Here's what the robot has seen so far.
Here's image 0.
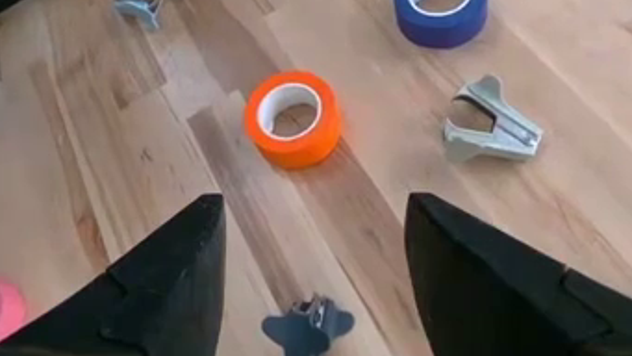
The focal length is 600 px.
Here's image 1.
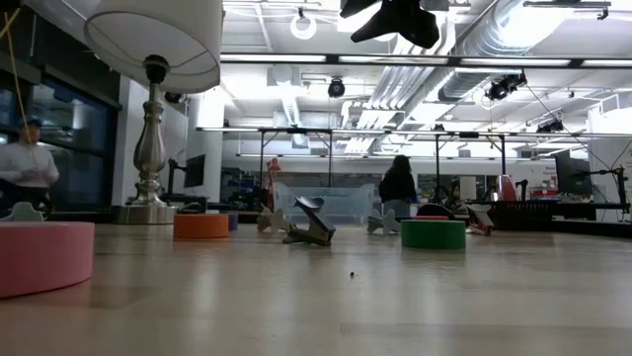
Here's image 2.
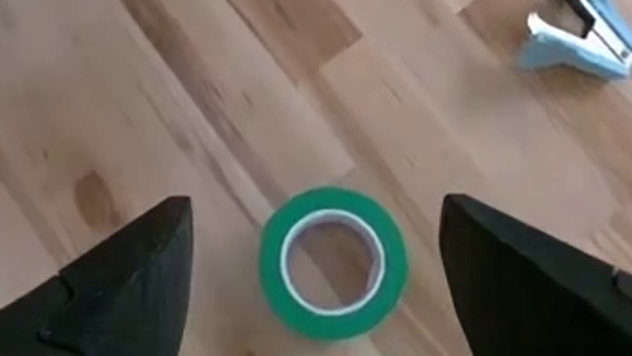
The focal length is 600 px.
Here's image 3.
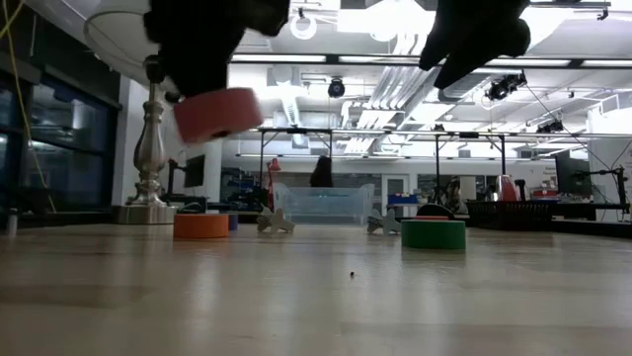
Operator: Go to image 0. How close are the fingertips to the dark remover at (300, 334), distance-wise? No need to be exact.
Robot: Estimated at 220 mm.
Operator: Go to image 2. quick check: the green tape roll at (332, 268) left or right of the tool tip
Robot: right
